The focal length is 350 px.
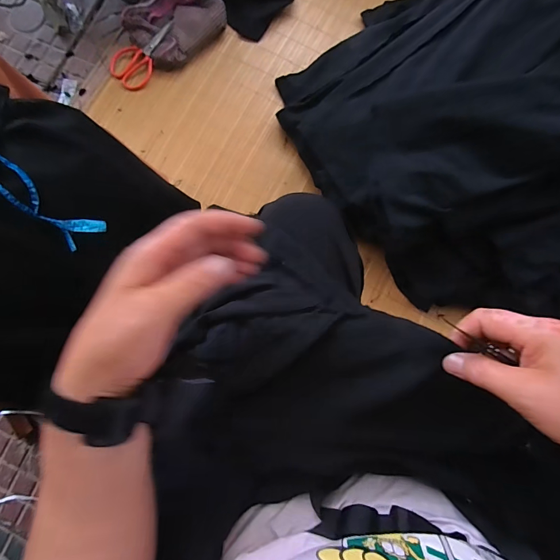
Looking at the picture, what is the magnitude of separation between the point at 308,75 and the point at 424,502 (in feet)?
2.900

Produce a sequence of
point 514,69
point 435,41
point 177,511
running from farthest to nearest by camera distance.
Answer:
point 435,41
point 514,69
point 177,511

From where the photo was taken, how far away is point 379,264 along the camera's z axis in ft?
2.761

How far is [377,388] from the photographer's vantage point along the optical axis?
11.92 inches

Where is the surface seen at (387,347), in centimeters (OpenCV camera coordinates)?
(8.9, 5.6, 29.8)

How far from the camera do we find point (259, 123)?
87.9 cm

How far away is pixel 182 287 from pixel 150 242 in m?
0.041

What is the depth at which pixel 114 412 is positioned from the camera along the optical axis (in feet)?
0.742

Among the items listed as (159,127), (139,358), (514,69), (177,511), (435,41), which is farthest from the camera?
(159,127)

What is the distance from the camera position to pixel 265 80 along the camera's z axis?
2.920ft

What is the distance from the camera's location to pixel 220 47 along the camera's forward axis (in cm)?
89.8

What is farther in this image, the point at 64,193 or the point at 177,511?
the point at 64,193

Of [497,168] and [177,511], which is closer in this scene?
[177,511]

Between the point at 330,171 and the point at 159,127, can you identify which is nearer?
the point at 330,171

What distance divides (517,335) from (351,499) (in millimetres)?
202

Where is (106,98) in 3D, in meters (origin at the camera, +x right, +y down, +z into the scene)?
(-0.450, -0.472, 0.869)

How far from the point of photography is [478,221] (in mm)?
663

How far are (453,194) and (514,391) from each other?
0.477 metres

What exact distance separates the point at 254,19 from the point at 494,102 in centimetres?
65.5

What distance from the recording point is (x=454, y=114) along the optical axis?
1.928 feet

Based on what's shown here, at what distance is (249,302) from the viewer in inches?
13.41

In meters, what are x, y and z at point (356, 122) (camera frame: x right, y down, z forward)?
(0.145, -0.302, 0.666)

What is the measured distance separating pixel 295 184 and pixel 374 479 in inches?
26.51
